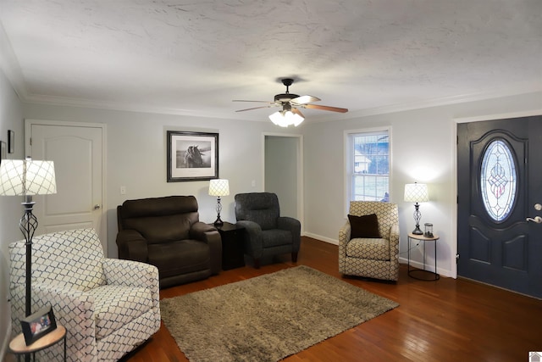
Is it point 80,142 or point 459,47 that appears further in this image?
point 80,142

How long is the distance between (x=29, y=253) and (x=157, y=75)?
179cm

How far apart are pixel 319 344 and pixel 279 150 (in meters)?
4.52

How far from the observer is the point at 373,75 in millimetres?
3043

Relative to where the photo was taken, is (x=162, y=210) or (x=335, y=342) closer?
(x=335, y=342)

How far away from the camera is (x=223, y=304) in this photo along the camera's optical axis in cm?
331

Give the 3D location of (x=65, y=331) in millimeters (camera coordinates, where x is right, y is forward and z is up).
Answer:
(-1278, 2002, -933)

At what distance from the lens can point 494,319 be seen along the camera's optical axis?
9.88 feet

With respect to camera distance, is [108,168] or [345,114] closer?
[108,168]

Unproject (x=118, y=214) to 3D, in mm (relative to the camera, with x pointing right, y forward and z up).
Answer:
(-2021, 4254, -448)

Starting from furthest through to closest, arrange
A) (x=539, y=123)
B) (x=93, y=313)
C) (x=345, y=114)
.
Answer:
(x=345, y=114)
(x=539, y=123)
(x=93, y=313)

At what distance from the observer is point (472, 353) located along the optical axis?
2.46 m

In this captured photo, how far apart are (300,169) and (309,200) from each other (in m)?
0.61

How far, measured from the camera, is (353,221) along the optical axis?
4.30 meters

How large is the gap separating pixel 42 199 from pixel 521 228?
18.3 feet

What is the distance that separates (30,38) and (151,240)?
8.66ft

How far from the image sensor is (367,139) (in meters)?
5.23

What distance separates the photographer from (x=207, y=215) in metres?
5.20

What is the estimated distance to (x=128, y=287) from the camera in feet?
8.57

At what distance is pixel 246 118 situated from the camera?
5.48 m

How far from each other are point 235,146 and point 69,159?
241cm

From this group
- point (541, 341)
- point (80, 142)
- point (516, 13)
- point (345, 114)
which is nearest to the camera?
point (516, 13)

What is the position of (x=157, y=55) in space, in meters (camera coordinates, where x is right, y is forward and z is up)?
(-0.86, 2.44, 0.95)
